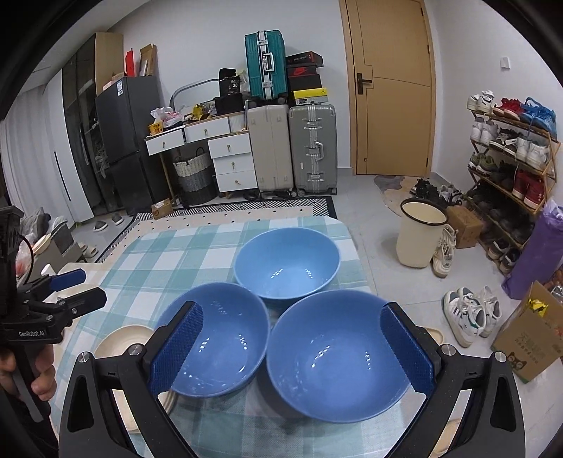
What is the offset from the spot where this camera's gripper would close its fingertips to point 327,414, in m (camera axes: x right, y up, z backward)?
(0.039, -0.161, -0.058)

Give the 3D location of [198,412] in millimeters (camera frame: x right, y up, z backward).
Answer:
(-148, -266, -237)

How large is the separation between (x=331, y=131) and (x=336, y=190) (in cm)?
64.1

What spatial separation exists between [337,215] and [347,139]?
3.748 feet

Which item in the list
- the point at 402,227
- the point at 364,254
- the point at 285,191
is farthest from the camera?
the point at 285,191

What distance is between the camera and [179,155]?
197.7 cm

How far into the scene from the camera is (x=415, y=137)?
2.096 metres

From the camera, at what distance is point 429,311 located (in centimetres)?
87.7

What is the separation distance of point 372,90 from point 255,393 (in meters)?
2.672

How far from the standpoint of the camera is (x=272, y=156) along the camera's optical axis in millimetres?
1797

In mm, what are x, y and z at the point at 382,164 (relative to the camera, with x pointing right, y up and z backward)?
(1100, 948, -2347)

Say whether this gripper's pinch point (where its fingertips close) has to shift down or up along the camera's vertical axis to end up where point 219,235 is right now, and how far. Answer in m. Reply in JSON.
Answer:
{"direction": "up", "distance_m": 0.059}

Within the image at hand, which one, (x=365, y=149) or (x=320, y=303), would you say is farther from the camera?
(x=365, y=149)

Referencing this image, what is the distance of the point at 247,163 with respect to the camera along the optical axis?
1.857 m

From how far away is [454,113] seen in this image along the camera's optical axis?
5.049 ft

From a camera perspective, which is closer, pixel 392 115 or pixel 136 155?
pixel 136 155

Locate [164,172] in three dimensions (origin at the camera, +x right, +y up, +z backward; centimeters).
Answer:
(-145.9, 79.8, -206.4)

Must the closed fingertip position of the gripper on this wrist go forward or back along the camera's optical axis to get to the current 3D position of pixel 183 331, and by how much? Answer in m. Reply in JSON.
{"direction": "back", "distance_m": 0.046}

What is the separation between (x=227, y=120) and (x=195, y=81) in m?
0.913

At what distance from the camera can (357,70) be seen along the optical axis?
1.738m

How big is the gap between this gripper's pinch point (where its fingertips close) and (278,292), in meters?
0.308

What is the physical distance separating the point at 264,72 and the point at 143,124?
1.422m

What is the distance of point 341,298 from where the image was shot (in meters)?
0.314

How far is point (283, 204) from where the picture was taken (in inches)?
74.91

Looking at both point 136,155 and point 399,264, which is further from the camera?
point 136,155

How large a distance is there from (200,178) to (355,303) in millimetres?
2091

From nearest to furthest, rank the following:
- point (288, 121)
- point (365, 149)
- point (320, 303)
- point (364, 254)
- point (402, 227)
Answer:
1. point (320, 303)
2. point (402, 227)
3. point (364, 254)
4. point (288, 121)
5. point (365, 149)
